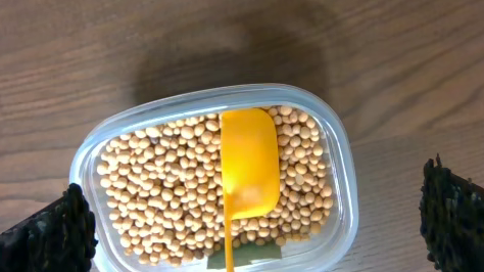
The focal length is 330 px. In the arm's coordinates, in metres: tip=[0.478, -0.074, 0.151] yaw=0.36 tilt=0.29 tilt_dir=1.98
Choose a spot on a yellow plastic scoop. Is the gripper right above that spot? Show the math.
Yellow plastic scoop: at (248, 141)
Where the gripper would land: (247, 128)
Error right in the picture ≈ 0.000 m
Error up in the picture ≈ -0.008 m
Picture right, in the arm's axes = (cos(yaw), sin(yaw)) = (cos(0.36), sin(0.36)) = (0.936, 0.352)
Picture up, in the arm's axes = (-sin(yaw), cos(yaw)) = (-0.352, 0.936)
Move = error right · picture right + error up · picture up = 0.000 · (0.936, 0.352) + (-0.008) · (-0.352, 0.936) = (0.003, -0.007) m
New position = tip + move = (0.478, -0.074) + (0.003, -0.007) = (0.481, -0.081) m
Length of the move = √(0.003² + (-0.007)²) = 0.008 m
Lined up (within 0.02 m)? 0.008 < 0.02, so yes
